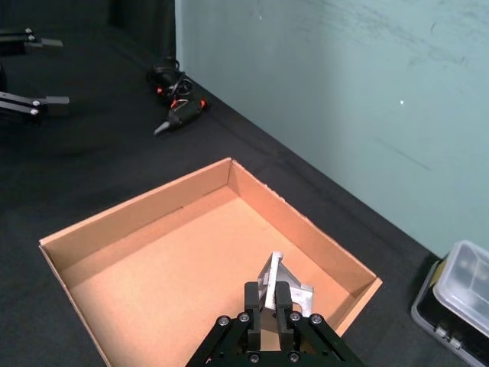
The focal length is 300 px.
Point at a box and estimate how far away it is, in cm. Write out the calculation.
Position in the image: (148, 271)
Opposite edges: (88, 330), (319, 230)
Size in the image = √((319 - 88)² + (330 - 230)²) = 252 px
Real size ≈ 21.4 cm
Distance = focal length × real size / size in the image = 300 × 21.4 / 252 = 25.5 cm
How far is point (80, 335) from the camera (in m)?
0.223
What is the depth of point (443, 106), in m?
0.516
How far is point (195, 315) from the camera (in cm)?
24.8
